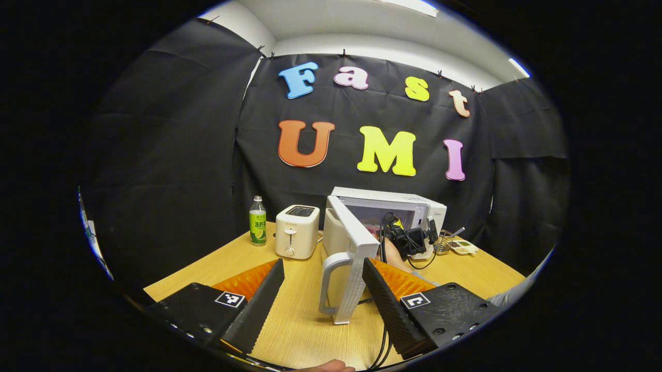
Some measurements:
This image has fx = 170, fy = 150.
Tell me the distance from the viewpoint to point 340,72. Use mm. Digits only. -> 799
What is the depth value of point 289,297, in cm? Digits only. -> 29.2
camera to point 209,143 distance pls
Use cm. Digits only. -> 62.7
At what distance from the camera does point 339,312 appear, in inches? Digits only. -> 7.8
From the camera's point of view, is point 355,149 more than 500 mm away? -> Yes
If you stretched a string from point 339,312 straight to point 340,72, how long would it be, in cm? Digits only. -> 123.2
